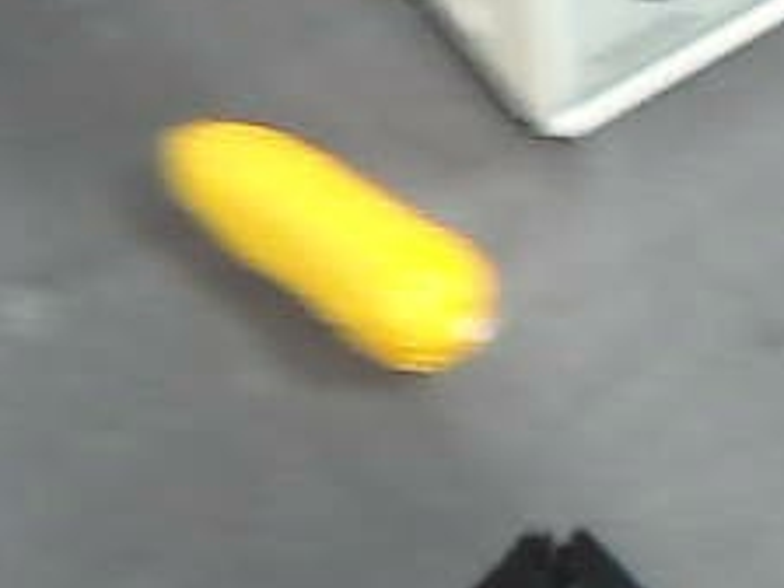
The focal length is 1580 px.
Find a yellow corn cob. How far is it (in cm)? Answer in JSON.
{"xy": [400, 281], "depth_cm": 51.9}
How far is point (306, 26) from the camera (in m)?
0.626
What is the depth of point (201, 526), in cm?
52.1
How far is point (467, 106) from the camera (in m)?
0.602
